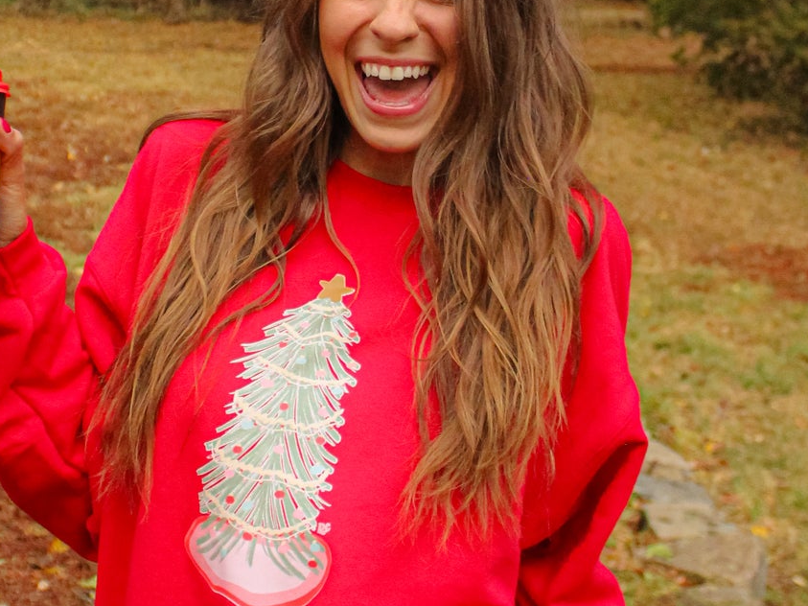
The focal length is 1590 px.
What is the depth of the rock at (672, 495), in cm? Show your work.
Edge pixels: (634, 487), (719, 513)
True size: about 33.4 cm
Size in the image = sqrt((719 - 634)^2 + (513 - 487)^2) = 89 px
Distance from the camera = focal length * true size / size in the image = 1590 * 33.4 / 89 = 596.7 cm
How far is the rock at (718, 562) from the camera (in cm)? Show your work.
Edge pixels: (669, 545), (766, 571)
True size: about 33.9 cm
Size in the image = sqrt((766 - 669)^2 + (571 - 545)^2) = 100 px
Distance from the camera = focal length * true size / size in the image = 1590 * 33.9 / 100 = 539.0 cm
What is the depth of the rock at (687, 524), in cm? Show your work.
Edge pixels: (645, 521), (722, 521)
True size: about 27.7 cm
Size in the image = 722 - 645 = 77 px
Distance from the camera = focal length * true size / size in the image = 1590 * 27.7 / 77 = 572.0 cm
